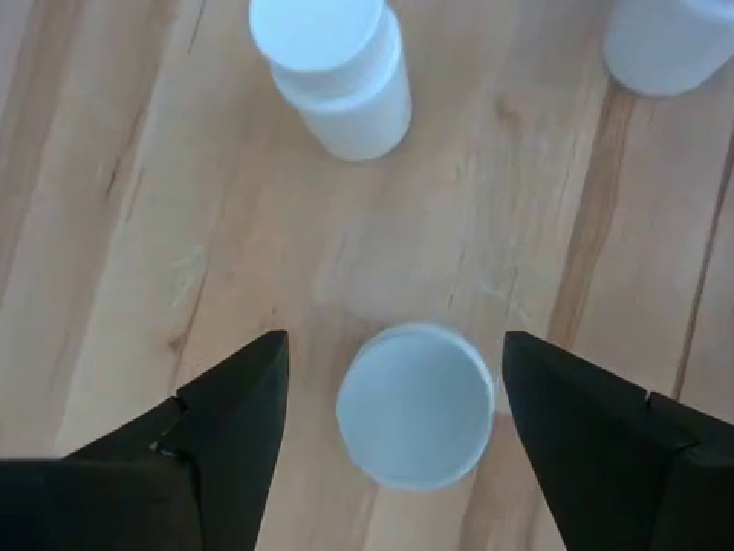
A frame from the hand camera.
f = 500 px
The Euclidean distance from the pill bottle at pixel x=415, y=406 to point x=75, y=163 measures 18.7 cm.
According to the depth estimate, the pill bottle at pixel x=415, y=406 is 11.0 cm from the camera.
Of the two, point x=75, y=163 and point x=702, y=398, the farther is point x=75, y=163.
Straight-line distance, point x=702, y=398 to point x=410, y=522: 10.8 cm.
